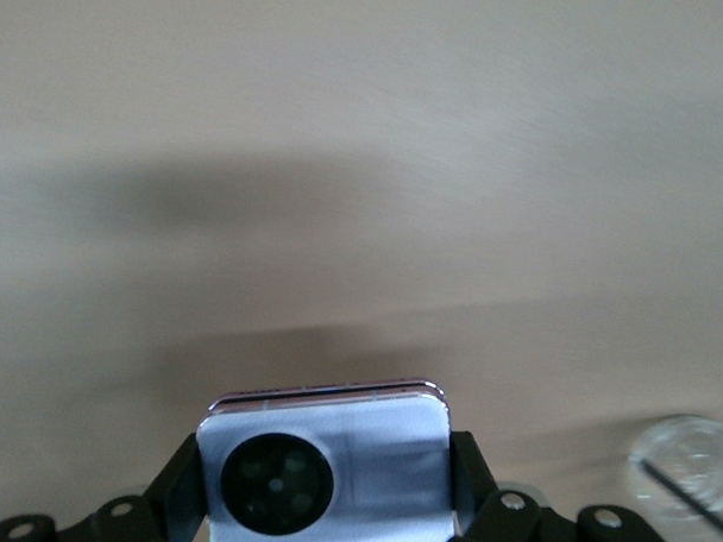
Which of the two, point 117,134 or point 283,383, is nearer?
point 117,134

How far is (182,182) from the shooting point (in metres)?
0.200

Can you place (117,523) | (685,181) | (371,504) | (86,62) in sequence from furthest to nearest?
(685,181) → (86,62) → (371,504) → (117,523)

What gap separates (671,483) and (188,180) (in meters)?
0.285

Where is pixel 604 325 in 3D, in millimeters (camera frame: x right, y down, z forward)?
(120, 27, 224)

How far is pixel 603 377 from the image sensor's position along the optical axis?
230mm

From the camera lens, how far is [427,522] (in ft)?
0.439

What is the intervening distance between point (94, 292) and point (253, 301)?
0.236 ft

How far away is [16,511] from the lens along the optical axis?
0.744ft

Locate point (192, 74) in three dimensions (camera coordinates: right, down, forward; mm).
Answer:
(-71, -82, 192)

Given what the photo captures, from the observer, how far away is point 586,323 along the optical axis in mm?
224

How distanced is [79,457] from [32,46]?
0.186 m

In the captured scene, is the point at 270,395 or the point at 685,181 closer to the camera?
the point at 270,395

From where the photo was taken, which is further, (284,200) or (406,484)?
(284,200)

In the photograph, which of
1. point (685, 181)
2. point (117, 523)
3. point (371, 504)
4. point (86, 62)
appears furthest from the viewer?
point (685, 181)

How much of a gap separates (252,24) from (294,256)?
9.8 centimetres

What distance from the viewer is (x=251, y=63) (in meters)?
0.193

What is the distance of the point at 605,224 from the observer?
0.214 m

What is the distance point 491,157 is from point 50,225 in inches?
7.76

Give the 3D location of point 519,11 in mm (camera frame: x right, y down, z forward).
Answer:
(67, -110, 194)

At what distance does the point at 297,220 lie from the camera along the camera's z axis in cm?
20.6

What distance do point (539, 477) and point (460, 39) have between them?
21.8cm

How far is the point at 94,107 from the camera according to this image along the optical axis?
0.632 feet
